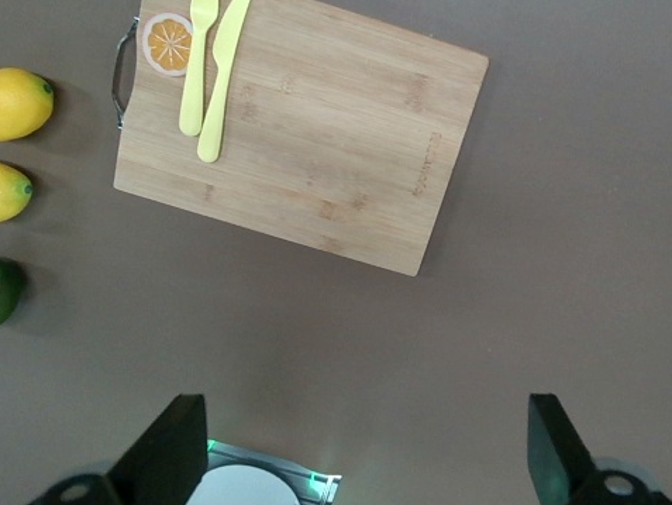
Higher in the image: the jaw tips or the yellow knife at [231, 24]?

the yellow knife at [231, 24]

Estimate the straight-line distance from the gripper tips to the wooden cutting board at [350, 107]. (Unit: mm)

~404 mm

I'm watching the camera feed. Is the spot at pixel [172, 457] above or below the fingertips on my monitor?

below

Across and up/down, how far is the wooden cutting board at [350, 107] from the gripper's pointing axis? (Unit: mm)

left 42 mm; up 119 mm

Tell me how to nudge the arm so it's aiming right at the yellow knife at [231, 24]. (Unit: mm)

left 152 mm; up 195 mm

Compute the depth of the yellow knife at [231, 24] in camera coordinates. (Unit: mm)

~512 mm

